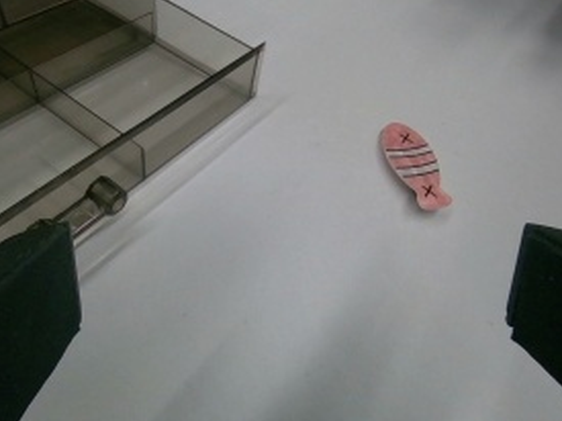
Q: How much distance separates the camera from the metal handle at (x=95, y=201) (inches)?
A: I'd say 6.0 in.
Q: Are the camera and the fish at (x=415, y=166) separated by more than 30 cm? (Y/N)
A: N
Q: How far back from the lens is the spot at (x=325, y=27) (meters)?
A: 0.284 m, roughly.
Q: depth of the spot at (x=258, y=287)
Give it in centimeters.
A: I'd estimate 16.0 cm.
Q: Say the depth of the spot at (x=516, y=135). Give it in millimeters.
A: The camera is 242 mm from the spot at (x=516, y=135).
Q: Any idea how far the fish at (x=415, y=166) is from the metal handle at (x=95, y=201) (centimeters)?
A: Roughly 13.7 cm in a straight line.
